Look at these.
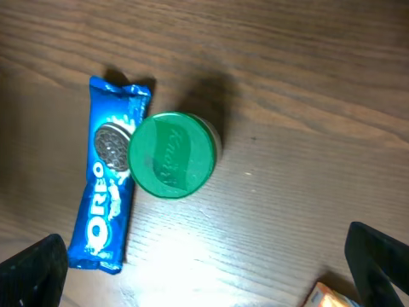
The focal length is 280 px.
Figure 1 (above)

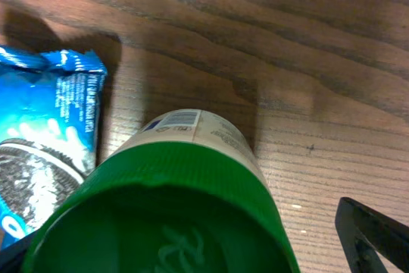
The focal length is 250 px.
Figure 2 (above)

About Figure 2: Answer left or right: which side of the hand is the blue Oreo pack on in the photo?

Left

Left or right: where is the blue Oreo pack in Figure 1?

Left

